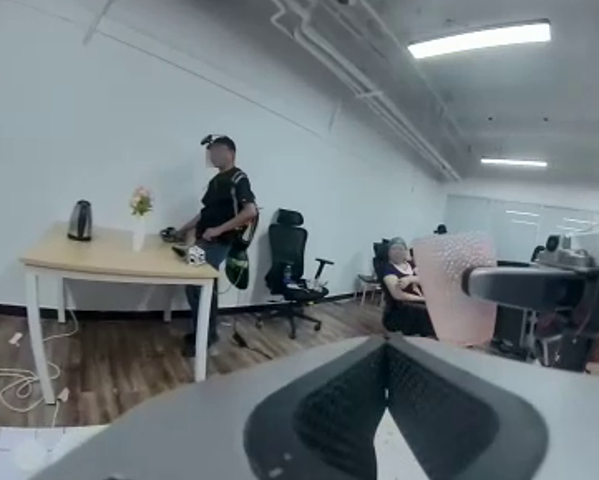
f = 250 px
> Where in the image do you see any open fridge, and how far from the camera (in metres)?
I'd need a view that shows the open fridge, and this one doesn't.
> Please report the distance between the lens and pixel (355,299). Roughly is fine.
around 3.8 m
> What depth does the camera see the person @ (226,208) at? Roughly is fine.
around 1.9 m
